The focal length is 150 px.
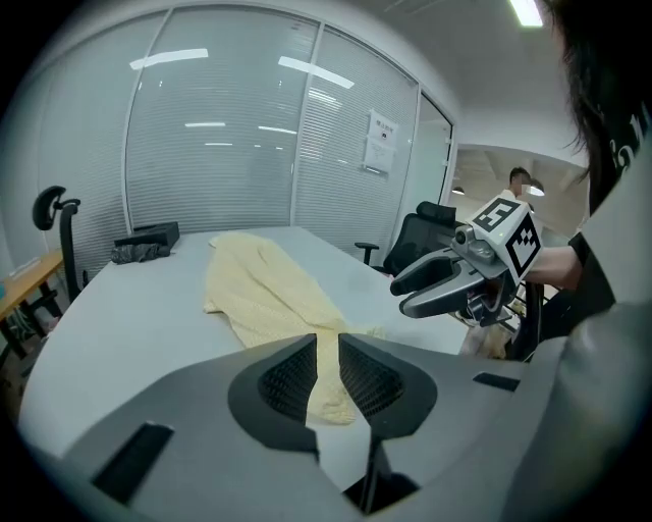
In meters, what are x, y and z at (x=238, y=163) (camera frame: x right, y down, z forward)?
(-0.492, -0.549, 0.713)

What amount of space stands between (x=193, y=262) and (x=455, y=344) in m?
0.764

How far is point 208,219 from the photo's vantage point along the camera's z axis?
76.1 cm

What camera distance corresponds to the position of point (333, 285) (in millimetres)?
417

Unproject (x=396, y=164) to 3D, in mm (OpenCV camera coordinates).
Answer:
(637, -872, 1187)

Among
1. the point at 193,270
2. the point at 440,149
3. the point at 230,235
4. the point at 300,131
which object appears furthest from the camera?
the point at 440,149

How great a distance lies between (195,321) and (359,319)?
13.01 inches

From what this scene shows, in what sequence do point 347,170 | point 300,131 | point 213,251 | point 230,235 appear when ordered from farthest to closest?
point 347,170, point 300,131, point 230,235, point 213,251

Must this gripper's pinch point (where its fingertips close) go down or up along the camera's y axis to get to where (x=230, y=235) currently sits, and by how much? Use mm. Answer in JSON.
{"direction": "up", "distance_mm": 175}

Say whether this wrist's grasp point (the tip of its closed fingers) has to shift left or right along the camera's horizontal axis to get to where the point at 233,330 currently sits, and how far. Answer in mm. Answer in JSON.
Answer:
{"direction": "left", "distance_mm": 173}

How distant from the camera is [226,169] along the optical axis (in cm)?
69.7

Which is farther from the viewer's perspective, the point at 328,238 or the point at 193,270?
the point at 328,238

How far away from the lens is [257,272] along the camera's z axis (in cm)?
39.1

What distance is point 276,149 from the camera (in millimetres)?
766

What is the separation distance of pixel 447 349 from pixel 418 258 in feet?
3.289

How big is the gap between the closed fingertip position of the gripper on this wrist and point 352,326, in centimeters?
20.0

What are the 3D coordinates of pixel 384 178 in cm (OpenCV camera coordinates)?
(50.6, -71.4, 119.7)

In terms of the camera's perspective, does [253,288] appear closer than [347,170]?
Yes

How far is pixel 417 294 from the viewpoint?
15.7 cm

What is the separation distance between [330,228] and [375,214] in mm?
467

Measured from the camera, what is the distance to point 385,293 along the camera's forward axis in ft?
1.359

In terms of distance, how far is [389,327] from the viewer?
297 millimetres

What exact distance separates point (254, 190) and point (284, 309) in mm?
815

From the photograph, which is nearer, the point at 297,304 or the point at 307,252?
the point at 297,304

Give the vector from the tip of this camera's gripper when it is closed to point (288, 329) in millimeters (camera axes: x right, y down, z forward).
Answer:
(-72, 64, 136)

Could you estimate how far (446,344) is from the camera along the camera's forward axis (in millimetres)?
256

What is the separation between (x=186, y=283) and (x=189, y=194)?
680 mm
